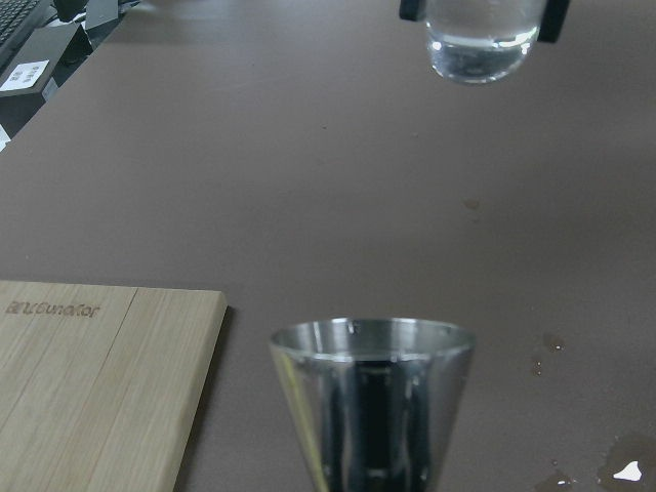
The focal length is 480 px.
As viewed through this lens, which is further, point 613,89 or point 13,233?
point 613,89

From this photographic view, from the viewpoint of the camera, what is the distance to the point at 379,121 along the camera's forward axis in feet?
1.622

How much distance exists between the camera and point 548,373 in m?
0.299

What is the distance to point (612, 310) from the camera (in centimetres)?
32.6

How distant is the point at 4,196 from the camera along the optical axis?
454mm

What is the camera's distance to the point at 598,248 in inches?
14.27

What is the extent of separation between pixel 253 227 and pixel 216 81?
0.852 feet

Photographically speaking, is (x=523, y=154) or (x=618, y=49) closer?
(x=523, y=154)

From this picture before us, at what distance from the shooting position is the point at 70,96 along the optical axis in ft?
1.879

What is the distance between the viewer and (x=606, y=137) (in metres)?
0.450

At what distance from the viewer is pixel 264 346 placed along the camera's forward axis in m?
0.326

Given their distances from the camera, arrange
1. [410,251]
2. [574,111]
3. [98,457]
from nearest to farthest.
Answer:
[98,457]
[410,251]
[574,111]

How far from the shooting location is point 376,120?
49.6 cm

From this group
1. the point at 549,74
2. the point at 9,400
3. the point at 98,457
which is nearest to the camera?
the point at 98,457

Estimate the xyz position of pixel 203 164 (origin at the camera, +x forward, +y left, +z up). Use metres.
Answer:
(0.466, 0.123, 0.082)

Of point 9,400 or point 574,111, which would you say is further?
point 574,111

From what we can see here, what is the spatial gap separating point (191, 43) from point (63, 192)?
30.4 centimetres

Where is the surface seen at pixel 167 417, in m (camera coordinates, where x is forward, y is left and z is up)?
(0.280, 0.095, -0.099)

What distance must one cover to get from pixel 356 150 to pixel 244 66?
22.7cm

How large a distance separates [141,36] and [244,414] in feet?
1.950

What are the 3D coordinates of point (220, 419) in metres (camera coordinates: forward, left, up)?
(0.294, 0.066, -0.105)

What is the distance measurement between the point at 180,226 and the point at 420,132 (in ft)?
0.814

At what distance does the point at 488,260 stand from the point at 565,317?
0.066m
